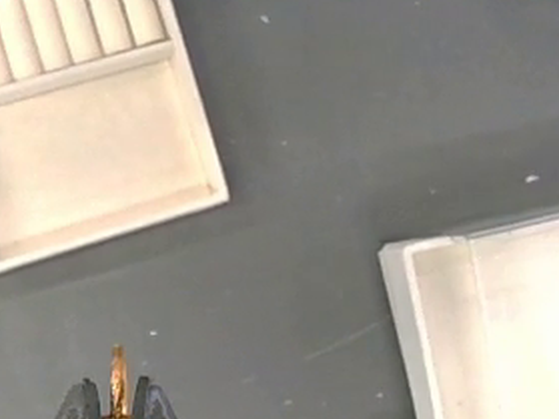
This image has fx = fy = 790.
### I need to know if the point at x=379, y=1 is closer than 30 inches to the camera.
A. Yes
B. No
A

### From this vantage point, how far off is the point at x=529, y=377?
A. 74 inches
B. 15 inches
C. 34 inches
B

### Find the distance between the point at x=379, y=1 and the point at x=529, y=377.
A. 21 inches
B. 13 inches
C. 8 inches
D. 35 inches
C

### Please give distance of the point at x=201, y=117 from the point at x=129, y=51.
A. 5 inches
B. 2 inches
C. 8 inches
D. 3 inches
B

